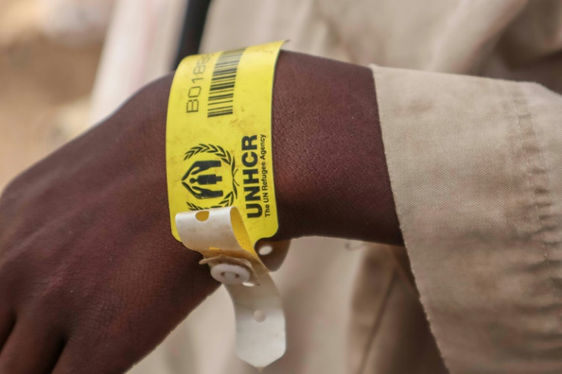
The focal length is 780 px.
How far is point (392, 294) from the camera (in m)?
0.236
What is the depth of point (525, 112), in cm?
19.9
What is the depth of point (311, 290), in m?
0.252
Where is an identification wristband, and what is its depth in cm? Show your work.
Location: (227, 183)
Endpoints: (211, 55), (253, 364)
Size in pixels = √((253 - 211)² + (364 - 55)²) = 312 px
Real size ≈ 8.3 cm
Distance from the camera = focal length · real size / size in pixels = 780 · 8.3 / 312 = 20.8 cm
